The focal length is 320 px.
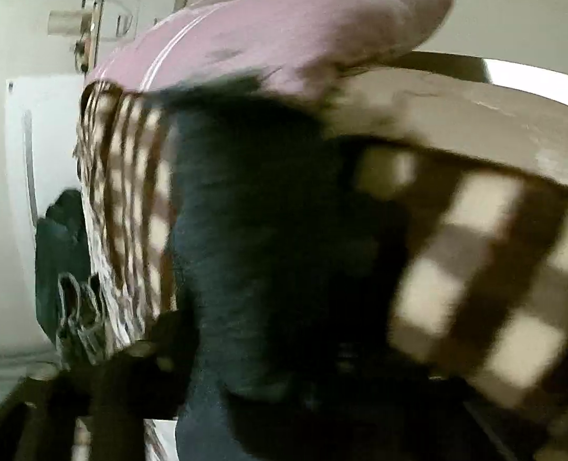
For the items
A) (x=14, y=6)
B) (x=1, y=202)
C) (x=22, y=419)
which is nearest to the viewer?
(x=22, y=419)

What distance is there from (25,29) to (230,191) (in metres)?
2.476

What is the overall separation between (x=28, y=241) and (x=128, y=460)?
8.680ft

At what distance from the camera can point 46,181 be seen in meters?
1.847

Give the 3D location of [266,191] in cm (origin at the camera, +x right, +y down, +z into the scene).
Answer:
(-0.4, -0.9, 7.3)

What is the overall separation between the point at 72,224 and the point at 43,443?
1.973 m

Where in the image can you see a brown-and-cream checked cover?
[506, 268]

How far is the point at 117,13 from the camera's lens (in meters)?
1.393

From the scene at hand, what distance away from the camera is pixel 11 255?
1816 millimetres

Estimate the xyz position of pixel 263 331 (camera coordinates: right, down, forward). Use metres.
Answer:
(-0.005, 0.024, 0.074)

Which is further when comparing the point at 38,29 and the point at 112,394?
the point at 38,29

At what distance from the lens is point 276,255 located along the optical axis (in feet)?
0.246

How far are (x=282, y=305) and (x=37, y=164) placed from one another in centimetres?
246.5

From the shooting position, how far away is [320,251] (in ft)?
0.256

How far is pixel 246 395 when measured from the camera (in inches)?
2.74

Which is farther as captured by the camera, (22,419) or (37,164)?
(37,164)

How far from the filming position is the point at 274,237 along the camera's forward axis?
7.4 cm

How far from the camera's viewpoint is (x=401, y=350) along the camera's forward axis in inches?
3.04
